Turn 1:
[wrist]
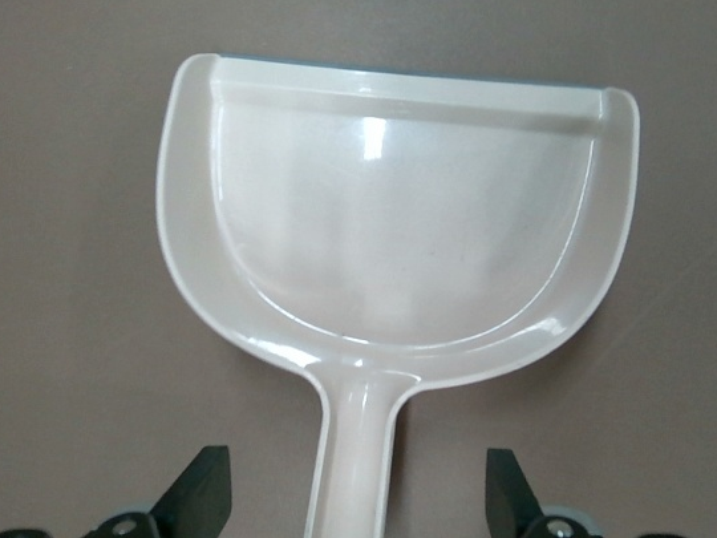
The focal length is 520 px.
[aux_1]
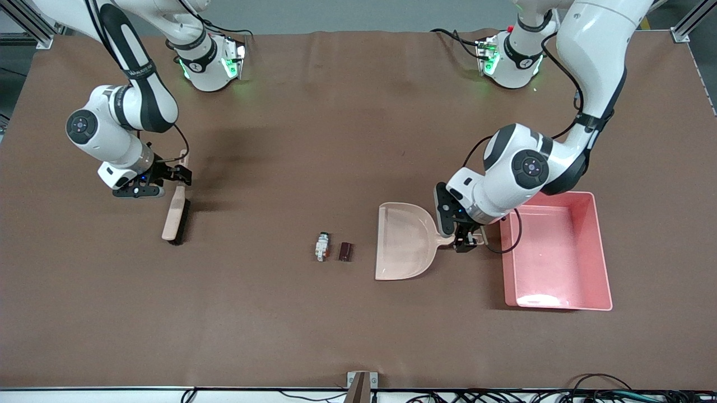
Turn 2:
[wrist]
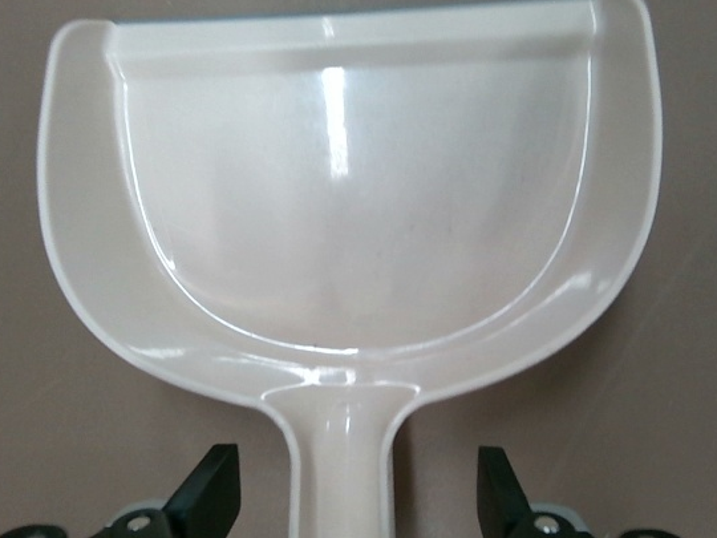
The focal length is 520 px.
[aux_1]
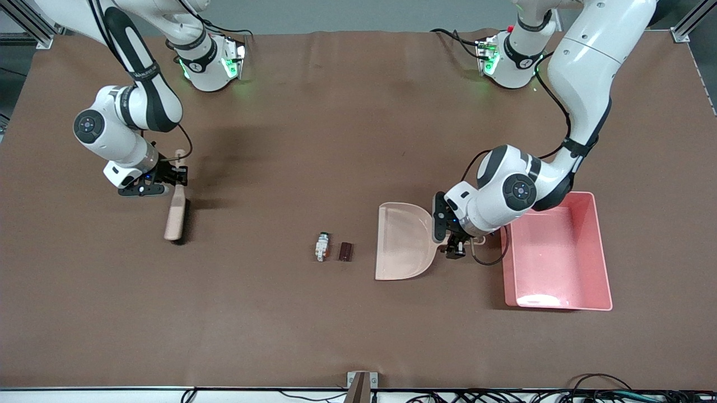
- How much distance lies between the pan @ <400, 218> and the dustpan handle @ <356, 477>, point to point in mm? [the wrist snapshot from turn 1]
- approx 133 millimeters
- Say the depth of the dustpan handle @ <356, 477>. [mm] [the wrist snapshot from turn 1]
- The dustpan handle @ <356, 477> sits about 212 millimeters away.
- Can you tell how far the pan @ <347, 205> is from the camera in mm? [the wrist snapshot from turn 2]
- It's roughly 221 millimeters from the lens.
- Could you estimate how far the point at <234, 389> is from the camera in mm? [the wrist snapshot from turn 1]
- Roughly 282 millimeters from the viewpoint.
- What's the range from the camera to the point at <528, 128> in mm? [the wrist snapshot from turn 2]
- 217 millimeters.
